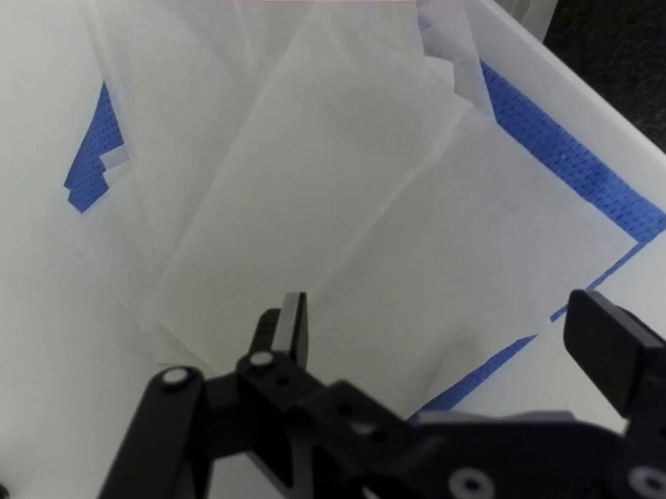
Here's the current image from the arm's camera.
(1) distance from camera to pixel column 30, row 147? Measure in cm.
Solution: 27.5 cm
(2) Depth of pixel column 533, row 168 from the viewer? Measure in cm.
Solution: 20.1 cm
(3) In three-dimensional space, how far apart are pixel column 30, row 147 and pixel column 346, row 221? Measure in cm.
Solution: 19.0 cm
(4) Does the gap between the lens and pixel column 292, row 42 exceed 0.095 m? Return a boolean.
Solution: true
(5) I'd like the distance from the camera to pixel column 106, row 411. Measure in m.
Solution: 0.349 m
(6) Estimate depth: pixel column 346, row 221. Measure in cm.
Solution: 23.2 cm
